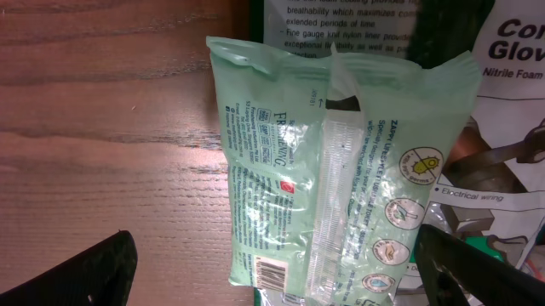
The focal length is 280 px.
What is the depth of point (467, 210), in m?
0.119
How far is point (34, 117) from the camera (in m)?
0.133
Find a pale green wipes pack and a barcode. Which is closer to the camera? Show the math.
Pale green wipes pack: pixel (341, 170), depth ≈ 9.2 cm
Barcode: pixel (272, 274), depth ≈ 13.0 cm
Comparison: 9.2 < 13.0
Closer to the camera: pale green wipes pack
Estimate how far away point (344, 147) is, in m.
0.088
